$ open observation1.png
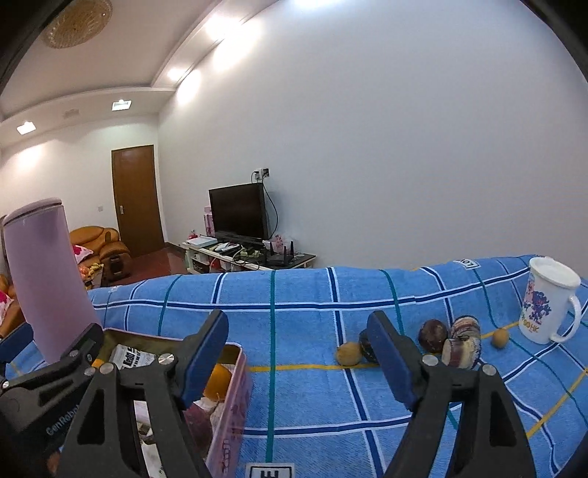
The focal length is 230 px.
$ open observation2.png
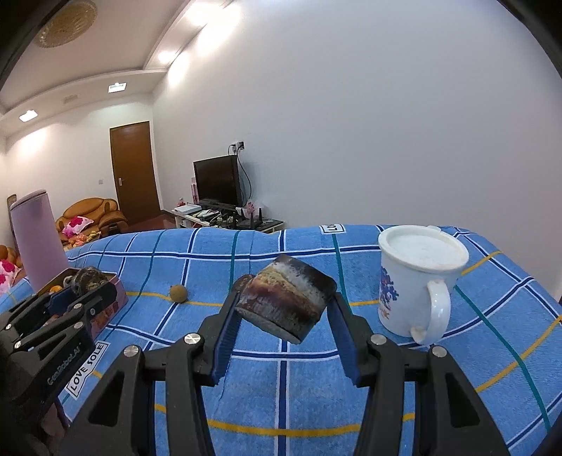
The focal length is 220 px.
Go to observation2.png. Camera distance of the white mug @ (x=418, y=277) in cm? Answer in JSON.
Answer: {"answer_cm": 15.6}
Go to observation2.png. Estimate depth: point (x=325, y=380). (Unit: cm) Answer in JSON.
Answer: {"answer_cm": 15.6}
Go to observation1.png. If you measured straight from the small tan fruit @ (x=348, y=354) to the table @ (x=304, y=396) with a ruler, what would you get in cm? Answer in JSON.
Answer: {"answer_cm": 6.3}
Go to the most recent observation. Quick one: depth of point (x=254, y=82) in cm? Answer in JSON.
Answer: {"answer_cm": 137.0}
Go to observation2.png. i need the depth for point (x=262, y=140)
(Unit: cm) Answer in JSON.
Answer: {"answer_cm": 153.2}
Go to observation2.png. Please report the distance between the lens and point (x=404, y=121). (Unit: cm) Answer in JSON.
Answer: {"answer_cm": 82.7}
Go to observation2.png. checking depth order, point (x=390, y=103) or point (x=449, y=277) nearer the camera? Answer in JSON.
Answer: {"answer": "point (x=449, y=277)"}
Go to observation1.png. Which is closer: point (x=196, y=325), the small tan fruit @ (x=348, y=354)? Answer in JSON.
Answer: {"answer": "small tan fruit @ (x=348, y=354)"}
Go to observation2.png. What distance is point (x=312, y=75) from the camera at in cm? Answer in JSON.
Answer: {"answer_cm": 105.2}
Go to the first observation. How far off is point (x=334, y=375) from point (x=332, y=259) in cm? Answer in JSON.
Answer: {"answer_cm": 134.3}
